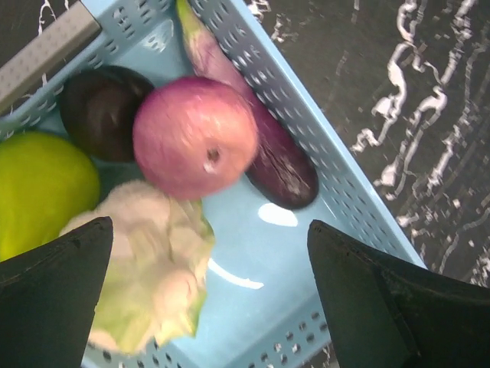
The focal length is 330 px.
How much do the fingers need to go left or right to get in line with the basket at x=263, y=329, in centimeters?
4.9 centimeters right
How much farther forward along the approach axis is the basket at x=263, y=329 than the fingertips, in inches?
0.6 inches
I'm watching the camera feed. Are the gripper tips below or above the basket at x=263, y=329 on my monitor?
above
